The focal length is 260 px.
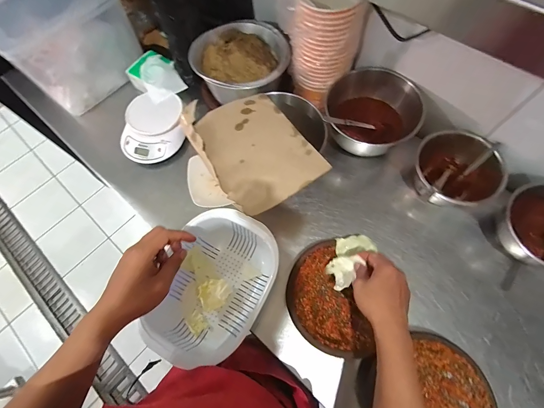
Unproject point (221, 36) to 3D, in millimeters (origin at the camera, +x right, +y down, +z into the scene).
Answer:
(-127, -425, 673)

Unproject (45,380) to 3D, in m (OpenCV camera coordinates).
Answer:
(-0.248, 0.194, 0.290)

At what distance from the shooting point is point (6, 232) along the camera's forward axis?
151.8 cm

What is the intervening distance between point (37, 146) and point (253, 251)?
1949 mm

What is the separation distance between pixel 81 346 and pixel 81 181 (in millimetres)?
1642

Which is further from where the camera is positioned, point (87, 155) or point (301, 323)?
point (87, 155)

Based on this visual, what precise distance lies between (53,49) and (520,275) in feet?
3.650

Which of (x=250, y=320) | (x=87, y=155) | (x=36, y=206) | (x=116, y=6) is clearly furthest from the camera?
(x=36, y=206)

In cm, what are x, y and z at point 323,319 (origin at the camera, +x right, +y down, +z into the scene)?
(9.8, 21.6, 49.6)

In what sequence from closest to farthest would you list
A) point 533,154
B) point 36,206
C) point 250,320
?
point 250,320 < point 533,154 < point 36,206

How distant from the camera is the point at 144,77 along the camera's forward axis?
684 mm

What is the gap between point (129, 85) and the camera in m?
0.770

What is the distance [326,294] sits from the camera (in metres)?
0.515

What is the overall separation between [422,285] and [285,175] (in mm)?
355

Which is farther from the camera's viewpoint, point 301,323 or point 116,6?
point 116,6

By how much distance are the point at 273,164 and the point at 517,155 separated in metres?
0.500

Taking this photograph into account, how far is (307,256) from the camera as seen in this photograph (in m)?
0.518

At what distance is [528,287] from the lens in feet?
1.644

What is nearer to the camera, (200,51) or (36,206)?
(200,51)

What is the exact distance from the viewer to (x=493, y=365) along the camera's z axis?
0.471 metres

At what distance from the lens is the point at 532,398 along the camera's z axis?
45.3 centimetres

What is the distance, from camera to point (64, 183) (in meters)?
1.626

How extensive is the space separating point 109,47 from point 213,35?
0.906ft
